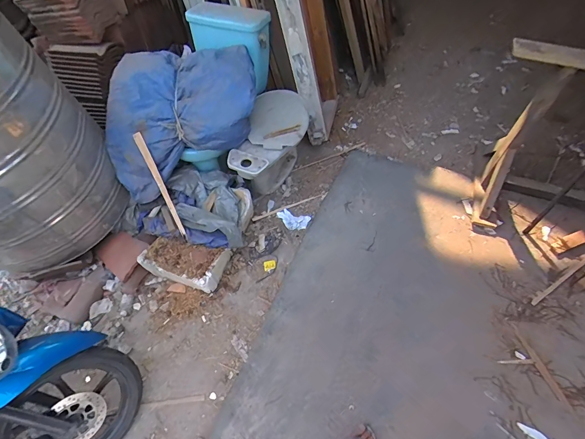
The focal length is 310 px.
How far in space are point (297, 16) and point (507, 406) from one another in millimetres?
1926

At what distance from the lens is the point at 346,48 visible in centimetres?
231.7

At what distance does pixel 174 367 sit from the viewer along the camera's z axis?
138.9cm

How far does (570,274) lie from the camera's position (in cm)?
154.0

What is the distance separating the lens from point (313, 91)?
1732 mm

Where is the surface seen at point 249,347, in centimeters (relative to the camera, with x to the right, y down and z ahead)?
(-19.4, 57.6, 141.1)

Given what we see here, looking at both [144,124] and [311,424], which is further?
[144,124]

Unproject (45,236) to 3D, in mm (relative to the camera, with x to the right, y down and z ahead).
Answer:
(-1102, 76, 1401)

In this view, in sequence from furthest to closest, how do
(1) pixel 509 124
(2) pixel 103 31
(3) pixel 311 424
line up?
(1) pixel 509 124 → (2) pixel 103 31 → (3) pixel 311 424

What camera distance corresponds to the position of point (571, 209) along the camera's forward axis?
72.21 inches

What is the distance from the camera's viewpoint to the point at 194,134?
1444 mm

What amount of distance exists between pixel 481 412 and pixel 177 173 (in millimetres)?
1705

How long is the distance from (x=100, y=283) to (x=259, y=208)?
910mm

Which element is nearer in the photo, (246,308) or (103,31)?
(246,308)

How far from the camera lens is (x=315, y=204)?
182.4 centimetres

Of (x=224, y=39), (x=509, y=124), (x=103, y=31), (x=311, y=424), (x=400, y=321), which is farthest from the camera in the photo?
(x=509, y=124)

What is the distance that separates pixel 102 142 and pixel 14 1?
87.9 cm

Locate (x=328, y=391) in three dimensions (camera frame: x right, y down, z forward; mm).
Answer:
(149, 718, 1310)

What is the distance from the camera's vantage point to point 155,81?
148.1 centimetres

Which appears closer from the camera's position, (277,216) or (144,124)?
(144,124)

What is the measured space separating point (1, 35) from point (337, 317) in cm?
171.7

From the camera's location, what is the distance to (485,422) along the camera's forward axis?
1218mm

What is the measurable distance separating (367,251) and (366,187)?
0.455 metres
